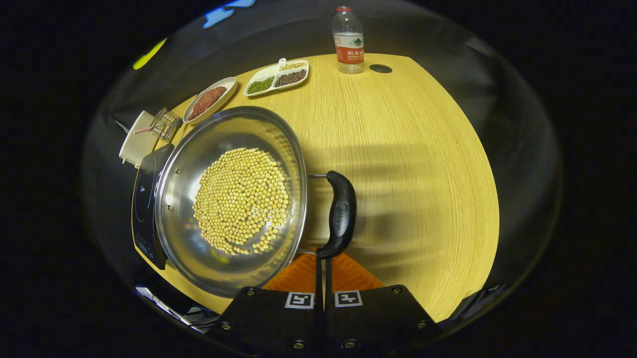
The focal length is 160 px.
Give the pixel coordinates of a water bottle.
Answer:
(348, 39)

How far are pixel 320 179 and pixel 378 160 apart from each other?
84 mm

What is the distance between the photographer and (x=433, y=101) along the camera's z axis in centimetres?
22.0

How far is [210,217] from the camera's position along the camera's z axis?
0.686 feet

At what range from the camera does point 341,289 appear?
0.076 meters

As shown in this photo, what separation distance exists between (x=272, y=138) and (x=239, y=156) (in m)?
0.078

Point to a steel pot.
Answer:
(174,209)

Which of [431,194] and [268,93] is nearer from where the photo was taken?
[431,194]

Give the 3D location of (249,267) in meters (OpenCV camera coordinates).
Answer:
(-0.091, 0.124, 0.165)

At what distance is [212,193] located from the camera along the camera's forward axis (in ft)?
0.725

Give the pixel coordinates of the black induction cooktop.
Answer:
(144, 199)

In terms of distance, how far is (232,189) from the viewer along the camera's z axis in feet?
0.708

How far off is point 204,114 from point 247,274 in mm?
404

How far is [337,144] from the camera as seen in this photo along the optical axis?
0.731ft

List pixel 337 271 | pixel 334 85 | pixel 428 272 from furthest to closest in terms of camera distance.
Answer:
pixel 334 85 → pixel 428 272 → pixel 337 271

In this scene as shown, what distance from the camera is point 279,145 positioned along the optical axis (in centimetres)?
19.6

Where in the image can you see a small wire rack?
(163,124)

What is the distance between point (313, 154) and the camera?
8.81 inches

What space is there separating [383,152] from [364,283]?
18.3cm

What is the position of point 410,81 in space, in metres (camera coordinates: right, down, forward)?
(0.207, -0.263, 0.247)

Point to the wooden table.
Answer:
[412,163]

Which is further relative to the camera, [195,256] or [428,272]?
[195,256]
